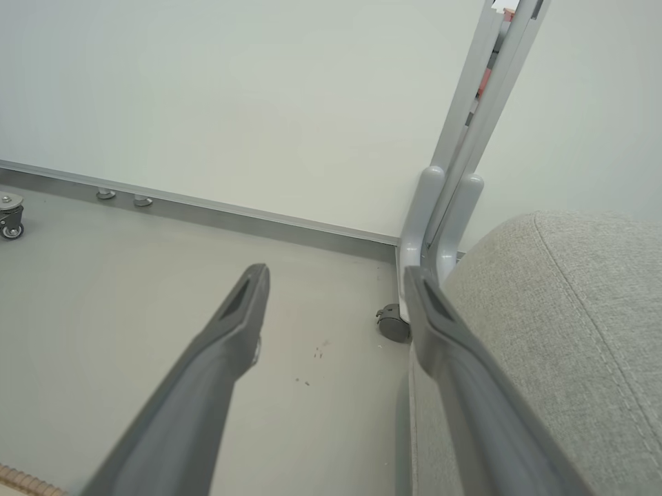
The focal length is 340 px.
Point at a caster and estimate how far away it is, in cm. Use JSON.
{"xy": [392, 324], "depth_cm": 54.0}
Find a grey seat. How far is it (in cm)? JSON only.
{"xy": [606, 331], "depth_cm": 18.1}
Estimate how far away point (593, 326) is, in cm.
18.7
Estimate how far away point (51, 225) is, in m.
0.667
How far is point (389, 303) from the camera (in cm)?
62.2
